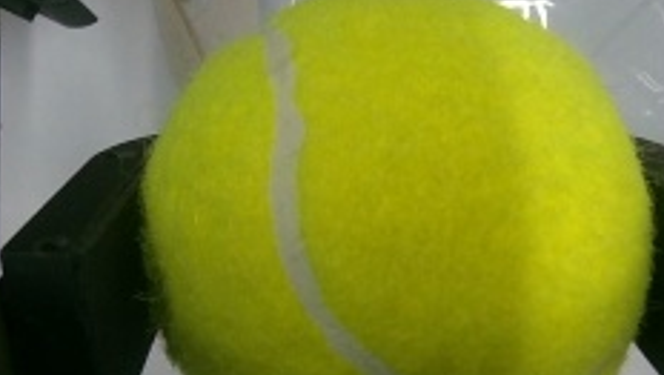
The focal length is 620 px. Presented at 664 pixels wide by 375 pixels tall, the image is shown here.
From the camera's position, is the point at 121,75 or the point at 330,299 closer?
the point at 330,299

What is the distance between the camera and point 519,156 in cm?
7.1

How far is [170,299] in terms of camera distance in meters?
0.079

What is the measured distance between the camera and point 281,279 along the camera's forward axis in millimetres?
68

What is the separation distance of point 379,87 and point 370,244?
19 millimetres

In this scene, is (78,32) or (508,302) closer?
(508,302)

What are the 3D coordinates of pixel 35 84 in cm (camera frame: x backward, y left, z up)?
(-32.2, 15.3, 5.3)

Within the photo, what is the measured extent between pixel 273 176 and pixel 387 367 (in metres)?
0.024

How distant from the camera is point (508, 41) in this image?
79 millimetres

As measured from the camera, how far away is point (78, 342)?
0.238ft

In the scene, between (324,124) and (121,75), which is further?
(121,75)

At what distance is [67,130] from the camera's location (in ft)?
1.038

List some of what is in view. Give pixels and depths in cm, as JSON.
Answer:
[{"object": "ball", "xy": [396, 233], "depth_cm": 6.7}]

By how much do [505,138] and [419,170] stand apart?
0.036 feet

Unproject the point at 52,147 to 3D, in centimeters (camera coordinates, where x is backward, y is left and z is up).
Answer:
(-31.6, 14.1, 2.0)

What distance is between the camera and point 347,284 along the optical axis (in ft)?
0.218

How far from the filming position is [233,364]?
7.3 cm
